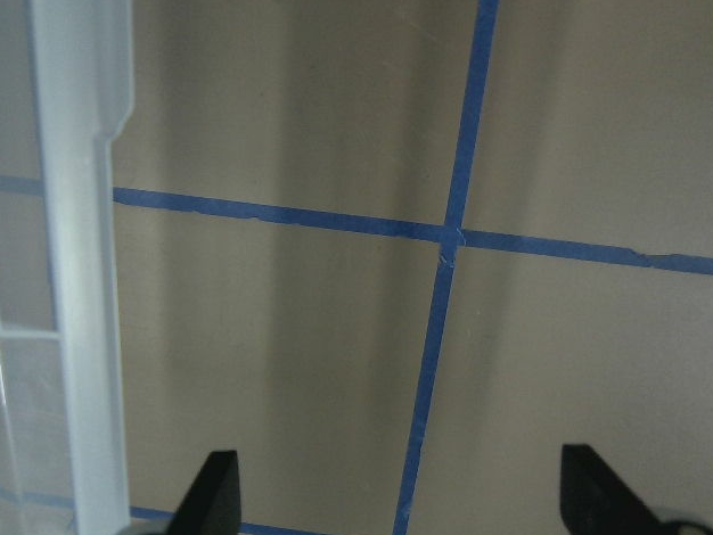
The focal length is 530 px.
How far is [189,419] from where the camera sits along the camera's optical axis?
36.3 centimetres

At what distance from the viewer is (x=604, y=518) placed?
0.12 metres

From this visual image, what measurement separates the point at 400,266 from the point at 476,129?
0.09 meters

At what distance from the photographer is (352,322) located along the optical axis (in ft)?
1.08

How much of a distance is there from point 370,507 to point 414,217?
21.3 centimetres

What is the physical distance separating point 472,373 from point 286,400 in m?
0.12

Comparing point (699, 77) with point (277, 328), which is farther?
point (277, 328)

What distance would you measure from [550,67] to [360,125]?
0.10 metres

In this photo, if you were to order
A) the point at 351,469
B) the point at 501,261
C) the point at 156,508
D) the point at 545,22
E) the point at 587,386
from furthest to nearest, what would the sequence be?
the point at 156,508 > the point at 351,469 > the point at 587,386 > the point at 501,261 > the point at 545,22

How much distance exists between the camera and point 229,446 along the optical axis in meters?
0.37

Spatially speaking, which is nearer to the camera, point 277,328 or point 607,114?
point 607,114

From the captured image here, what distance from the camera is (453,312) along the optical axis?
0.32m

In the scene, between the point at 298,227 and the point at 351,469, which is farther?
the point at 351,469

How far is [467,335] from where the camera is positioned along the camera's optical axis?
328 millimetres

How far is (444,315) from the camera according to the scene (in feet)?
1.06

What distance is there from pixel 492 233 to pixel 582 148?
0.216ft

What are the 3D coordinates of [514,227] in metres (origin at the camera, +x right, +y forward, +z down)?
(0.090, 0.304, -0.023)

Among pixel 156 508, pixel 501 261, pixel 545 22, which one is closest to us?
pixel 545 22

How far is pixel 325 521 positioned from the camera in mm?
384

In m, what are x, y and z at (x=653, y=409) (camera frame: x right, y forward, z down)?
(0.188, 0.335, 0.090)

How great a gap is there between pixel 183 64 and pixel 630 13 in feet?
0.76

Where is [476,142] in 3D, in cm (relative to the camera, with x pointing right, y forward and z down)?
(6.6, 29.0, -6.8)

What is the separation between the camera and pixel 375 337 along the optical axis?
33.3 cm
